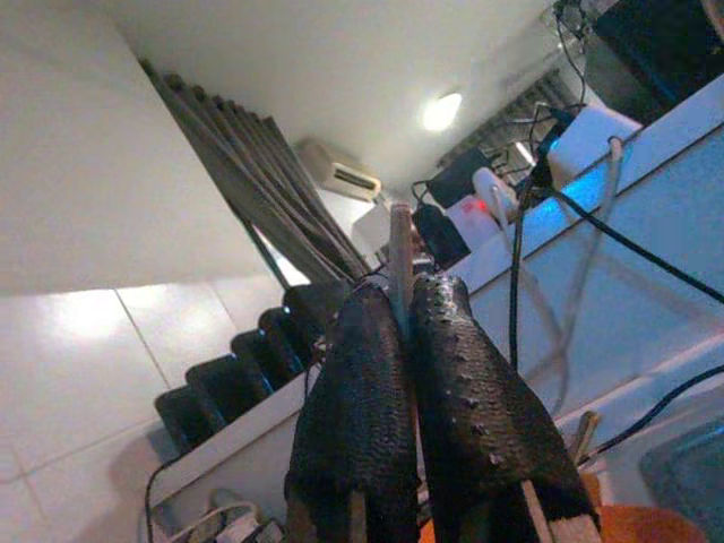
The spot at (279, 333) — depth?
Estimated at 665 mm.
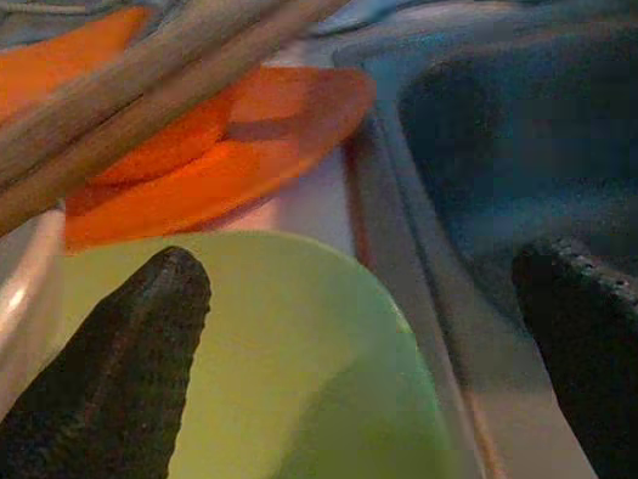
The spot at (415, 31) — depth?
Estimated at 397 mm.
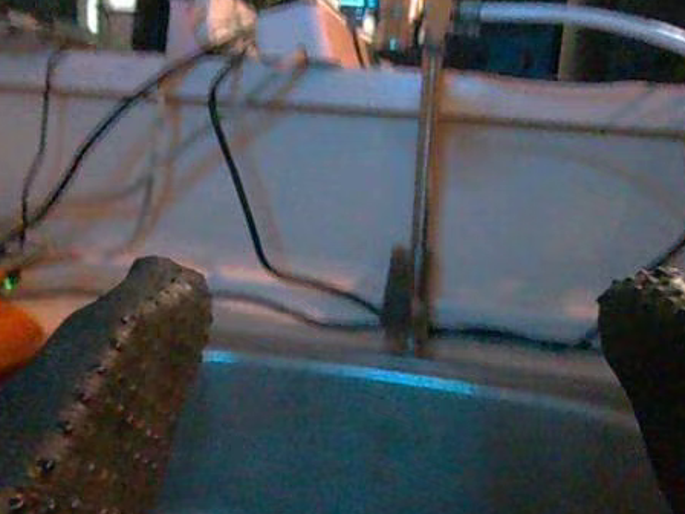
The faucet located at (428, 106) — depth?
Estimated at 459 mm.
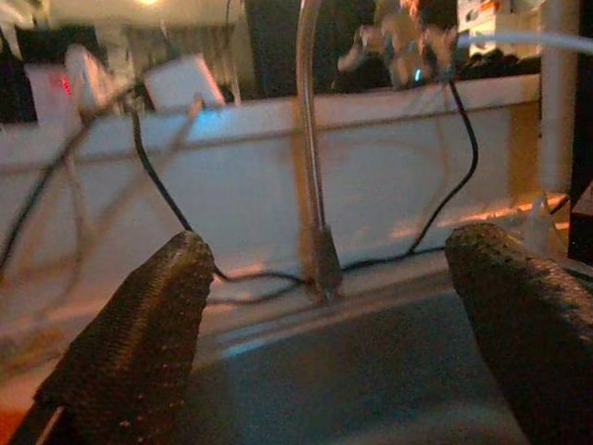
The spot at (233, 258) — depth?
Estimated at 439 mm.
